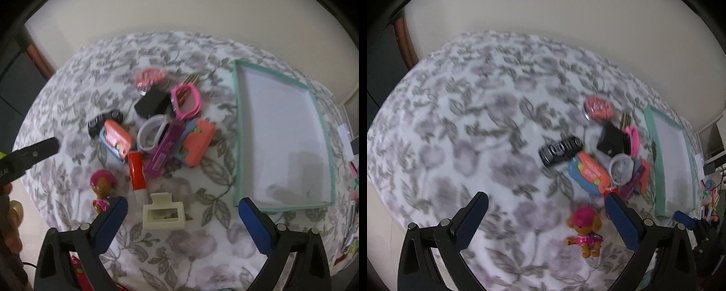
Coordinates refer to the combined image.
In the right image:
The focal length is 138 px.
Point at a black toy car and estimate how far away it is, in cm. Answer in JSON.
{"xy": [561, 151], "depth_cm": 17.5}
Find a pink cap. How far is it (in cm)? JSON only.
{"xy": [583, 216], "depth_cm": 14.5}
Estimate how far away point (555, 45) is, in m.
0.357
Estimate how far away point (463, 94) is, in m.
0.218
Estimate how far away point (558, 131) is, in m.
0.217
